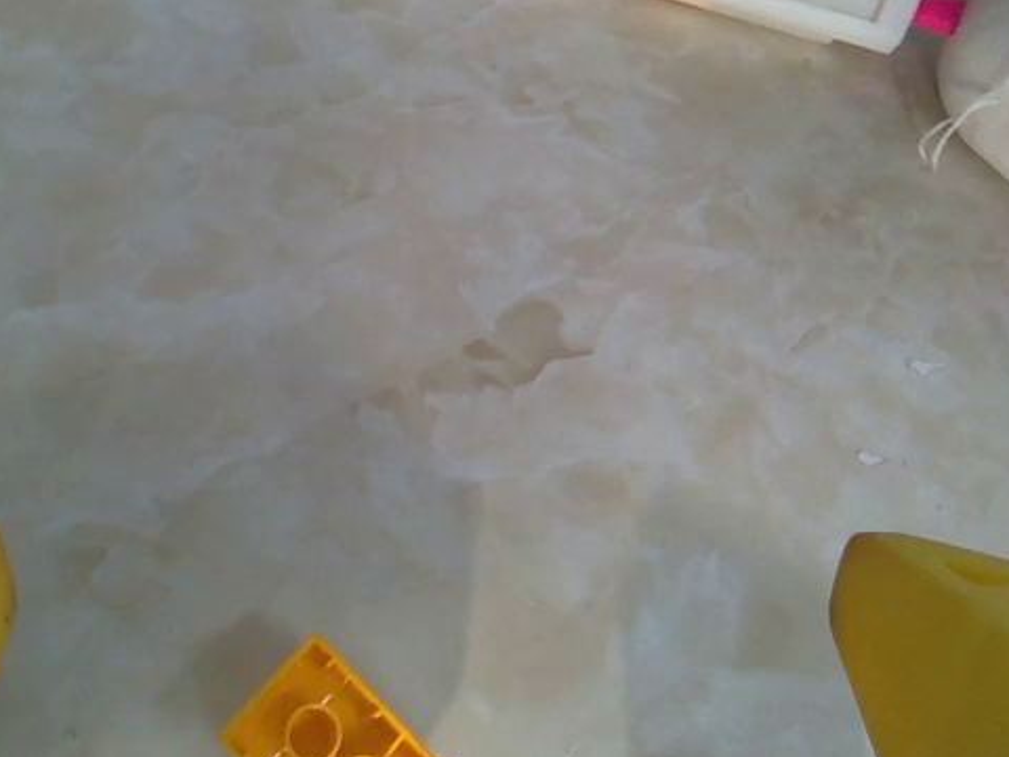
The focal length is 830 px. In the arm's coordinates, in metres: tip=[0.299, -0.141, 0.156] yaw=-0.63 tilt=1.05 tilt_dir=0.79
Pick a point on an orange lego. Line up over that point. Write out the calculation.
Orange lego: at (314, 715)
Where the gripper would land: (293, 691)
Error right in the image ~ 0.006 m
Error up in the image ~ -0.004 m
Image right, in the arm's axes = (cos(yaw), sin(yaw)) = (cos(-0.63), sin(-0.63)) = (0.808, -0.589)
Image up, in the arm's axes = (-sin(yaw), cos(yaw)) = (0.589, 0.808)
Move = error right * image right + error up * image up = 0.006 * (0.808, -0.589) + (-0.004) * (0.589, 0.808) = (0.002, -0.007) m
Goal = tip + move = (0.299, -0.141) + (0.002, -0.007) = (0.301, -0.148) m
Distance to move = sqrt(0.002**2 + (-0.007)**2) = 0.007 m
Lined up to begin with (within 0.02 m)? 0.007 < 0.02, so yes
